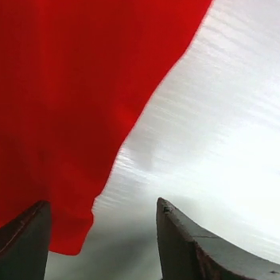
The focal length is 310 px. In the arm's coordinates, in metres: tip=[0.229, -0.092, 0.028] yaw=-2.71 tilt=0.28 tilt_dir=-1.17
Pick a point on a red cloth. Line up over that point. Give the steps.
Red cloth: pixel (0, 96)
Spot straight below the gripper: (102, 190)
Gap right in the picture ~ -0.042 m
Gap up in the picture ~ 0.052 m
Picture right, in the arm's axes = (cos(yaw), sin(yaw)) = (cos(-2.71), sin(-2.71)) = (-0.908, -0.418)
Picture up, in the arm's axes = (-sin(yaw), cos(yaw)) = (0.418, -0.908)
Move = gap right * picture right + gap up * picture up = -0.042 * (-0.908, -0.418) + 0.052 * (0.418, -0.908) = (0.060, -0.030) m
Target = tip + move = (0.229, -0.092) + (0.060, -0.030) = (0.289, -0.122) m
Distance to move = sqrt(0.060**2 + (-0.030)**2) = 0.067 m
Lined up before the move (within 0.02 m)? 0.067 >= 0.02, so no
